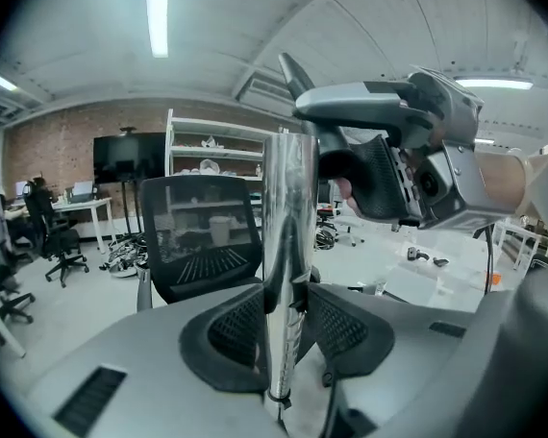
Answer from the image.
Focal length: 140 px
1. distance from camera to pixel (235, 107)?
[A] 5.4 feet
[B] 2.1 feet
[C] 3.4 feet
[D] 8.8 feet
D
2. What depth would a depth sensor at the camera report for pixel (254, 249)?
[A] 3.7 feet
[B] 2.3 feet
B
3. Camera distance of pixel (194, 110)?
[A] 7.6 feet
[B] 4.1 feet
A
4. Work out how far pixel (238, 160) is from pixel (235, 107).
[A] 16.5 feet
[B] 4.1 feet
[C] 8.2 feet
B
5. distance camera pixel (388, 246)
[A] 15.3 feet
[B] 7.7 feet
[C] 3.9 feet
B
